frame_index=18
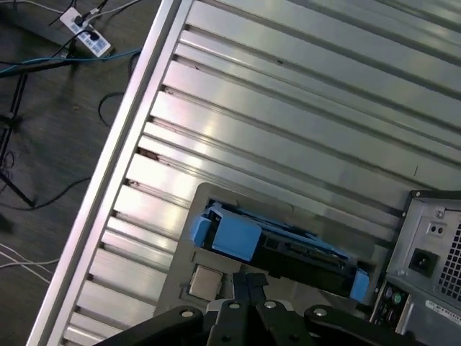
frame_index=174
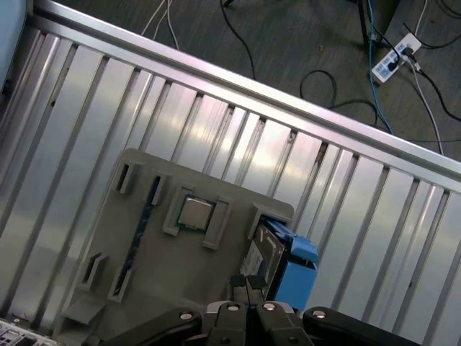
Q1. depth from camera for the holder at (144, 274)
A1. I'd estimate 0.324 meters.

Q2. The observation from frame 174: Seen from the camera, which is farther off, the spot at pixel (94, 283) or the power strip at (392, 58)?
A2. The power strip at (392, 58) is the more distant one.

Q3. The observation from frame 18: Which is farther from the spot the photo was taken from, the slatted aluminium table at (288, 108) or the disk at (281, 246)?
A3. I'd go with the slatted aluminium table.

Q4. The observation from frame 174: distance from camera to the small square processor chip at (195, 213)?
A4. Looks like 0.318 meters.

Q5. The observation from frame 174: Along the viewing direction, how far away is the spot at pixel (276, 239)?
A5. 0.210 meters, roughly.

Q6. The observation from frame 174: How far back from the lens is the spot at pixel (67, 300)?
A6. Roughly 0.329 meters from the viewpoint.

